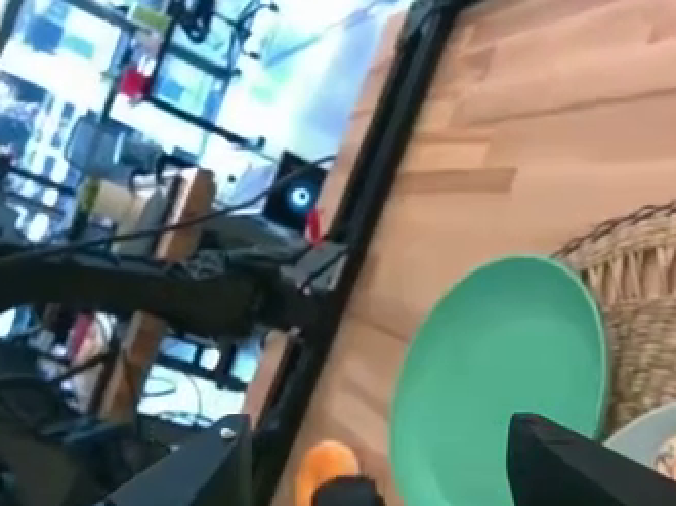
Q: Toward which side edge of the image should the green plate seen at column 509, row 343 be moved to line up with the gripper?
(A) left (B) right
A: (A)
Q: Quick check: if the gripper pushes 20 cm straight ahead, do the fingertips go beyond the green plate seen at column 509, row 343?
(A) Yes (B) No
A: (B)
